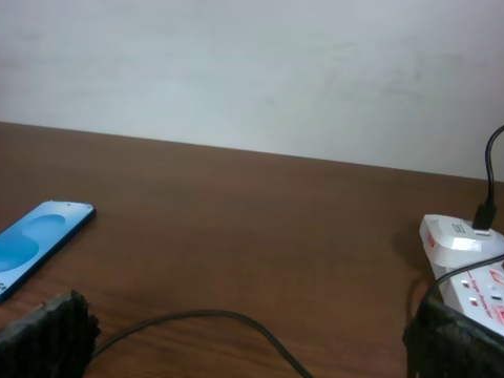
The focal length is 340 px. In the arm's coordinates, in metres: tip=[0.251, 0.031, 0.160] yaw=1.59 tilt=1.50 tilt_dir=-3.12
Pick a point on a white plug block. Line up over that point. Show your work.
White plug block: pixel (480, 293)
Going straight down, the gripper lands: below the picture
Offset right in the picture ≈ 0.212 m
Offset up in the picture ≈ 0.161 m
Picture right, in the arm's axes = (cos(yaw), sin(yaw)) = (cos(1.59), sin(1.59)) = (-0.019, 1.000)
Picture up, in the arm's axes = (-sin(yaw), cos(yaw)) = (-1.000, -0.019)
Move = offset right × picture right + offset up × picture up = 0.212 × (-0.019, 1.000) + 0.161 × (-1.000, -0.019) = (-0.165, 0.209) m
New position = tip + move = (0.251, 0.031) + (-0.165, 0.209) = (0.086, 0.240) m
Distance to move = √((-0.165)² + 0.209²) = 0.266 m
Lined up before the move (within 0.02 m)? 0.266 ≥ 0.02, so no
